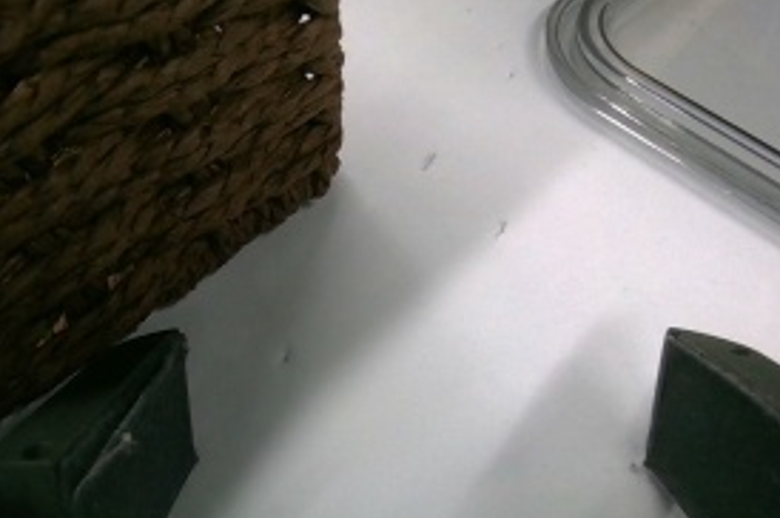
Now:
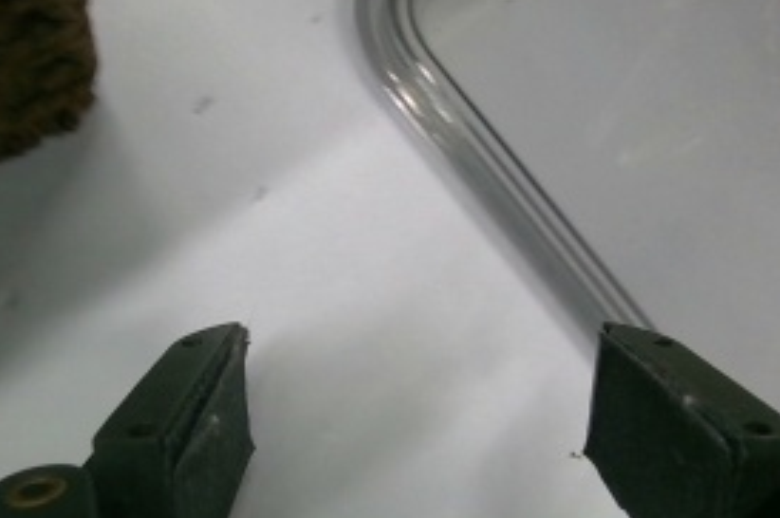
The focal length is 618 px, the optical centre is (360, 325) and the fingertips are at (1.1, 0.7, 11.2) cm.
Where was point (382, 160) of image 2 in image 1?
[614, 177]
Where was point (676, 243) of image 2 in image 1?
out of view
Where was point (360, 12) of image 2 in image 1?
[552, 52]
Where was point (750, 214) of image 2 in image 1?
out of view
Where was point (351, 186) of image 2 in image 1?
[591, 204]
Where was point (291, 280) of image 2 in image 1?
[556, 301]
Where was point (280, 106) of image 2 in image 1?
[499, 148]
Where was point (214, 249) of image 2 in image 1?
[471, 282]
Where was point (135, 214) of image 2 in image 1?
[389, 263]
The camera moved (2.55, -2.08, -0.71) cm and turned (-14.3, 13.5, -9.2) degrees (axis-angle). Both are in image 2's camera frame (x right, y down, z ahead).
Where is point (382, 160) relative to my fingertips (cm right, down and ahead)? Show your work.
Match in image 1: (614, 177)
Lens distortion: small
Without the rotation = (614, 177) rotated by (14.3, -13.5, 9.2) degrees = (503, 51)
Disparity in x = 503 − 382 = 121 px
Pixels from centre = 503 − 360 = 143 px
Depth = (focal length × move right − pixels from centre × move ahead) / disparity = (618 × 2.55 − 143 × (-0.71)) / 121 = (1575.9 − (-101.53)) / 121 = 1677.43 / 121 = 13.9 cm
Right of the camera = (x − centre x) × depth / focal length = (382 − 360) × 13.9 / 618 = 0.5 cm
Down from the camera = (y − centre y) × depth / focal length = (160 − 325) × 13.9 / 618 = -3.7 cm
Offset = (right, down, depth) − fingertips = (0.5, -3.7, 13.9) − (1.1, 0.7, 11.2) = (-0.6, -4.4, 2.7) cm
Between the fingers? no
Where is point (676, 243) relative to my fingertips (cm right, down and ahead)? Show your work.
Match in image 1: out of view, so can't triangulate
Depth by eye ≈ 15.3 cm
Right of the camera = (x − centre x) × depth / focal length = (676 − 360) × 15.3 / 618 = 7.8 cm
Down from the camera = (y − centre y) × depth / focal length = (243 − 325) × 15.3 / 618 = -2.0 cm
Offset = (right, down, depth) − fingertips = (7.8, -2.0, 15.3) − (1.1, 0.7, 11.2) = (6.7, -2.7, 4.1) cm
Between the fingers? no
